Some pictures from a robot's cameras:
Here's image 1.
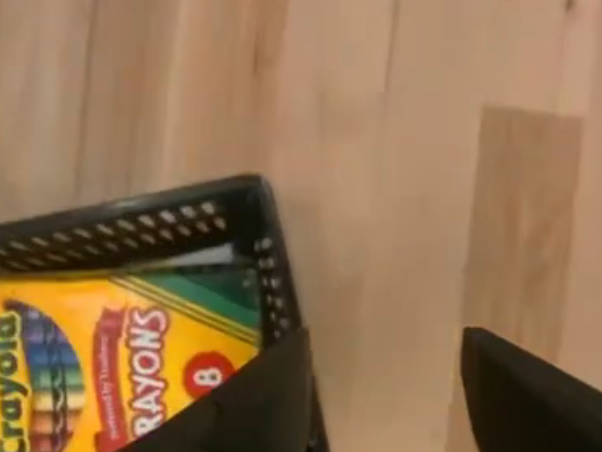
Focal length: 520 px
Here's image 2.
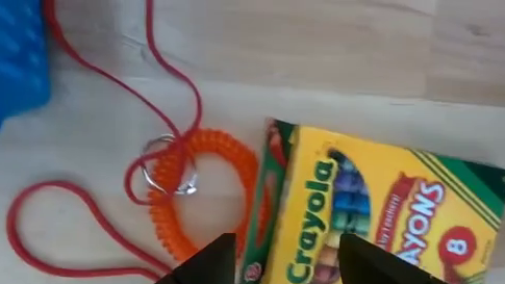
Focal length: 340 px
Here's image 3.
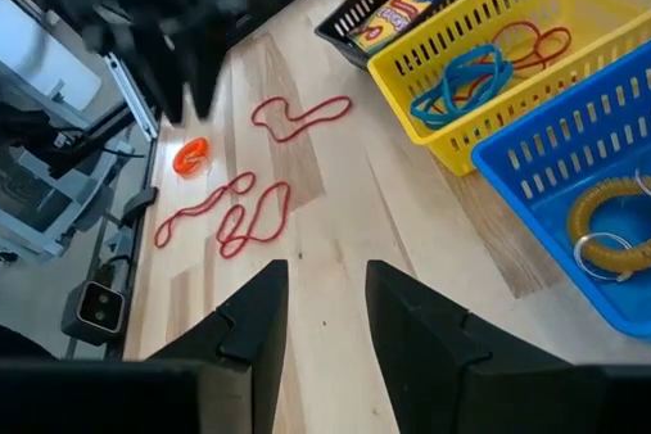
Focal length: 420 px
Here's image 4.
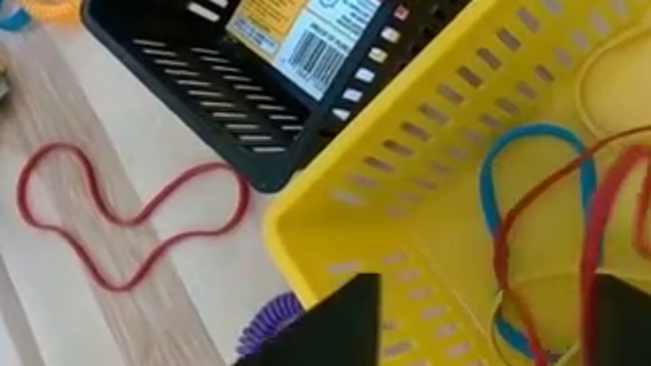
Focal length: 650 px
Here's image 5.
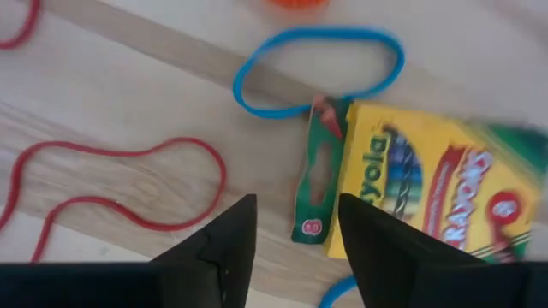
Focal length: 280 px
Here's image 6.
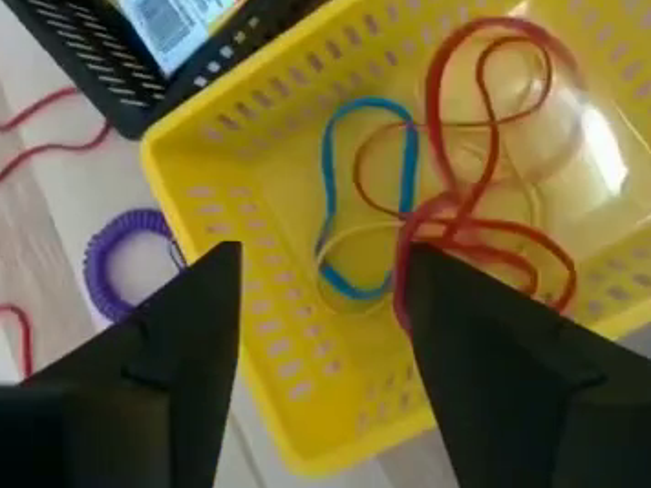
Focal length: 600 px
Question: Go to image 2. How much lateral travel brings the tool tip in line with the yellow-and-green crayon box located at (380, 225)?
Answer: 40 millimeters right

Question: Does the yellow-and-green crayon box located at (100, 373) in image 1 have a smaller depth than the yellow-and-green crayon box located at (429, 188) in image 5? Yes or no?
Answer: No

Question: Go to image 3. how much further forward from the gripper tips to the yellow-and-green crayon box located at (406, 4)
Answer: 321 millimeters

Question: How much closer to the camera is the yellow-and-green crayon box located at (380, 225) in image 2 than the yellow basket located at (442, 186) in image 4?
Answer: 73 millimeters

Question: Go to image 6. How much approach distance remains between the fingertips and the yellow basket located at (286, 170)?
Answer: 117 millimeters

